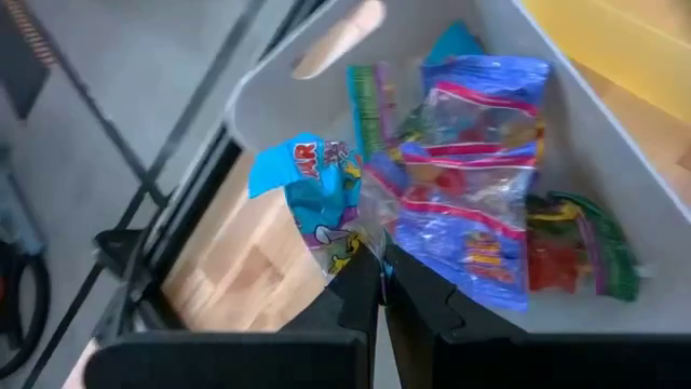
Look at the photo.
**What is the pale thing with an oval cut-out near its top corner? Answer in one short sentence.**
It is a plastic bin with a handle hole.

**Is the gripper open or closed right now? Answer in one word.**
Closed

**Work out how far the grey-white plastic bin at pixel x=270, y=81 is from the camera's viewpoint. No need to be exact. Spell it out.**
One hundred eighty-five millimetres.

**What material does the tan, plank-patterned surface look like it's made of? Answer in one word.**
Wood

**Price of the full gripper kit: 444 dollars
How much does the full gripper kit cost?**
444 dollars

**Can you tell how much farther the camera is from point x=35, y=215 than from point x=552, y=175? No need to be exact. Spell it out.**
One thousand nine hundred nine millimetres.

